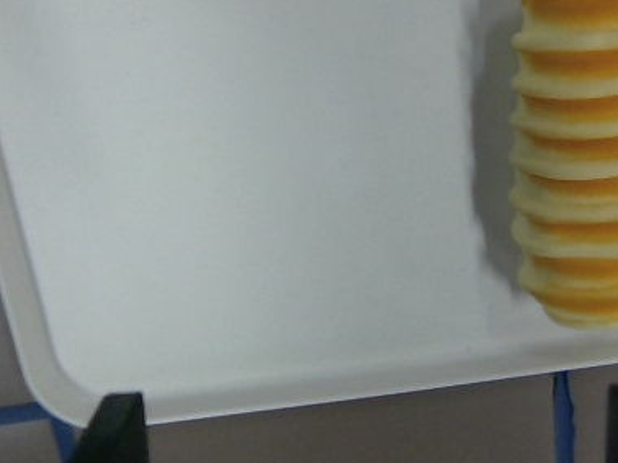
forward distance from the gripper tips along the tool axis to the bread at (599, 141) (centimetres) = 13.0
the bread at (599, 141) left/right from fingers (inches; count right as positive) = 3.7
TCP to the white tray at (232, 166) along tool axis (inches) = 6.8
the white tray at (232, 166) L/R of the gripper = left
